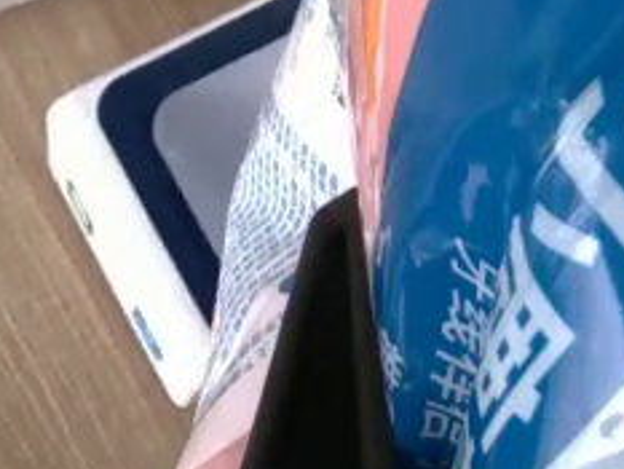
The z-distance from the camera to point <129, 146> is 24.8 cm.
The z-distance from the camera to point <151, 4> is 31.3 cm.
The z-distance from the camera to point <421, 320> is 7.5 cm.
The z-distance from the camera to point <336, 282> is 9.3 cm.
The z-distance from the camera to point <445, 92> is 7.3 cm.
